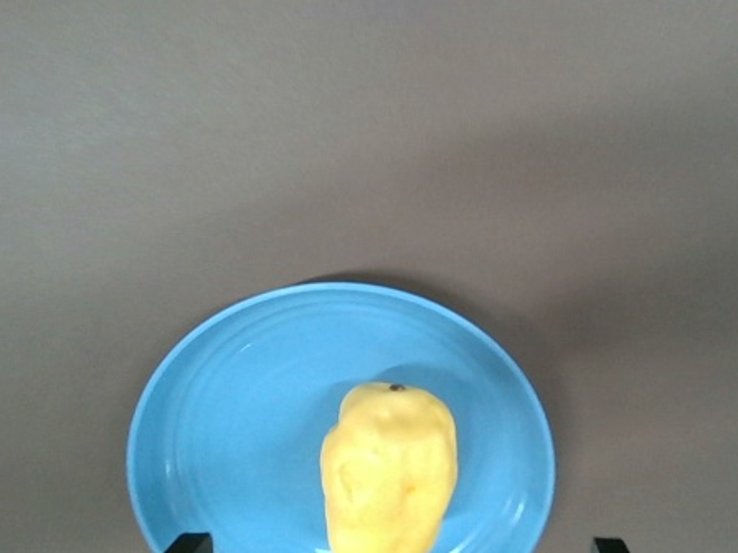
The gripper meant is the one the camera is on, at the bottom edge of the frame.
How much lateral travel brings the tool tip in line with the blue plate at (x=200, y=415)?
Left 0.11 m.

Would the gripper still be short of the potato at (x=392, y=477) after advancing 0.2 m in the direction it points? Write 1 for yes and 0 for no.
0

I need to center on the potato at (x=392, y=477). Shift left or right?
Left.

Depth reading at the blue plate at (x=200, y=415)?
0.30 m.

